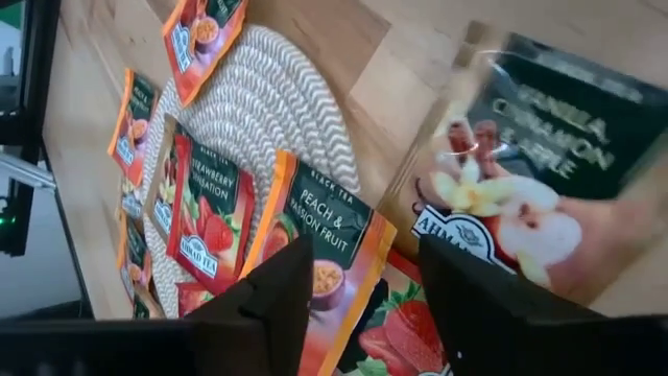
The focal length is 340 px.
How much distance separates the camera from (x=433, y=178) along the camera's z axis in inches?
4.26

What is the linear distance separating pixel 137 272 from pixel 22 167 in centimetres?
35.8

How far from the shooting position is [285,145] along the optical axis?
147 millimetres

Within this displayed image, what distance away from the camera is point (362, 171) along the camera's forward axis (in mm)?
129

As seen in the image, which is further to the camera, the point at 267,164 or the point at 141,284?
the point at 141,284

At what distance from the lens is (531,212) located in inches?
3.55

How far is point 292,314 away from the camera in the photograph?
2.98 inches

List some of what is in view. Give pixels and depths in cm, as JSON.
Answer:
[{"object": "paler vanilla sachet", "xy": [522, 198], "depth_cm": 9.1}, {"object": "peach sachet", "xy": [329, 235], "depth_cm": 12.3}]

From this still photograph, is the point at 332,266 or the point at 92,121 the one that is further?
the point at 92,121

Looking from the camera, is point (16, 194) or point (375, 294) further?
point (16, 194)

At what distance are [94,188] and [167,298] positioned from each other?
202 millimetres

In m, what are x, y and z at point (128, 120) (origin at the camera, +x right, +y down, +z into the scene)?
(-0.167, -0.054, 0.265)

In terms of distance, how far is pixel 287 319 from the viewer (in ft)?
0.23

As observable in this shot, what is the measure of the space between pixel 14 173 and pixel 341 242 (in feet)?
1.83

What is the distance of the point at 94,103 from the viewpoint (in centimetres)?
34.2

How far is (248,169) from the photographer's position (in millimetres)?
163

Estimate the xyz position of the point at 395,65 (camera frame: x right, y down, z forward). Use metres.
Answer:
(0.020, -0.044, 0.120)

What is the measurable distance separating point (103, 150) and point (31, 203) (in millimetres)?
385
